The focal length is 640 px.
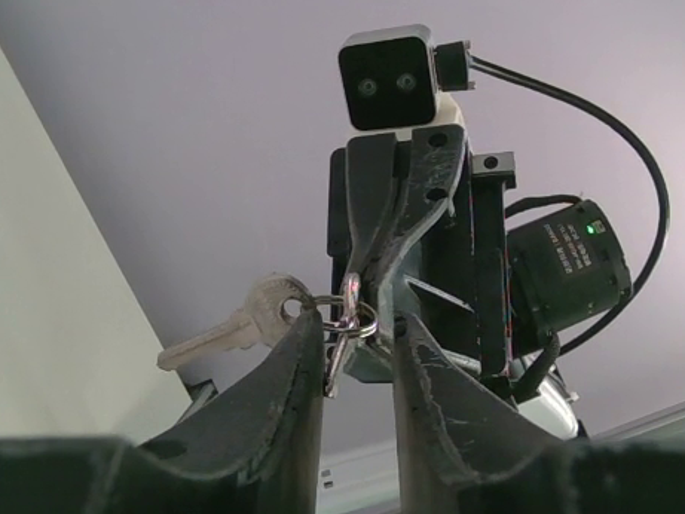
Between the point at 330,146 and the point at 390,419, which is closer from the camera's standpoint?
the point at 330,146

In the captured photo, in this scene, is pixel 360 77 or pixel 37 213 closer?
pixel 360 77

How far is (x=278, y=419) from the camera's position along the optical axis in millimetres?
84

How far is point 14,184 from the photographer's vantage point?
0.70m

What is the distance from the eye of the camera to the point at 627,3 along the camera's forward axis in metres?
0.75

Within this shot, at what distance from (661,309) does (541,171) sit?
0.807 feet

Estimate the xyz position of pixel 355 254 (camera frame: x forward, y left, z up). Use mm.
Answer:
(204, -5, 1)

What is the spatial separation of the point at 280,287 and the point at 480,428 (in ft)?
0.29

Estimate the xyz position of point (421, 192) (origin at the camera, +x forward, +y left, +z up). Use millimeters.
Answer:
(237, -30, 24)

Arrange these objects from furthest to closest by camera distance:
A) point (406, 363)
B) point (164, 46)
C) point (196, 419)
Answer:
point (164, 46) → point (406, 363) → point (196, 419)

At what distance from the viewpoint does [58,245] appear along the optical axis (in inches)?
28.91

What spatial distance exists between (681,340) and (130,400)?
0.70 metres

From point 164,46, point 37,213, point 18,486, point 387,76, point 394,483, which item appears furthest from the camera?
point 164,46

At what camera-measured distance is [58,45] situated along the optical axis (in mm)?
842

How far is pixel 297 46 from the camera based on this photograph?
809mm

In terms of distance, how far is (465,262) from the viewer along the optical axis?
0.25 meters

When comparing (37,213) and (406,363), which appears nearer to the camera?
(406,363)

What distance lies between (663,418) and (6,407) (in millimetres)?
791

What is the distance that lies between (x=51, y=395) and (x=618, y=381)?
0.70 meters

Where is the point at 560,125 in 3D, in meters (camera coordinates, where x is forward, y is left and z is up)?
(0.800, -0.279, 0.168)

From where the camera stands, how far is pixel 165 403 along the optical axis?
802mm

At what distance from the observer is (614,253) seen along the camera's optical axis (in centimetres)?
32.3

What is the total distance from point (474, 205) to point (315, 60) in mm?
595
